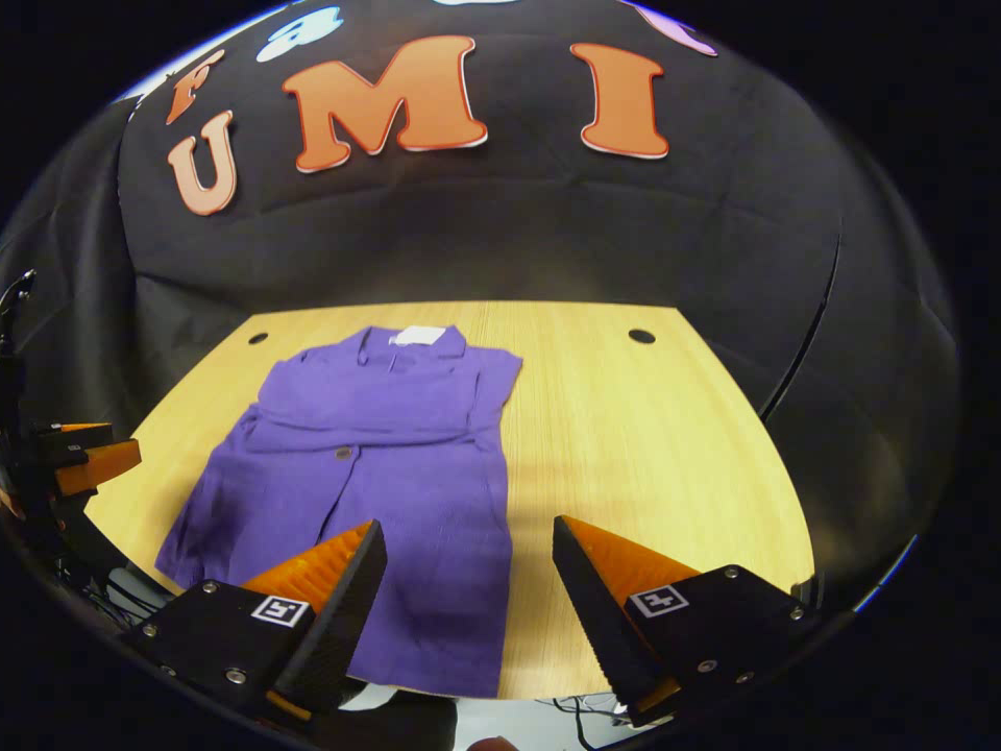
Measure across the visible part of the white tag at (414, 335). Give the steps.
Physical size ≈ 9.5 cm
Edges: (392, 336), (442, 334)
Size in the image = √((442 - 392)² + (336 - 334)²) = 50 px
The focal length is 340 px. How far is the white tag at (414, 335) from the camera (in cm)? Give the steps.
Distance = focal length × physical size / size in the image = 340 × 9.5 / 50 = 64.6 cm
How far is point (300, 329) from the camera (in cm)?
70.1
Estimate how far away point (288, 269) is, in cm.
66.3
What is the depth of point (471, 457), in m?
0.36
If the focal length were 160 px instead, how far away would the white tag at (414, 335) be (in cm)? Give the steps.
Distance = focal length × physical size / size in the image = 160 × 9.5 / 50 = 30.4 cm
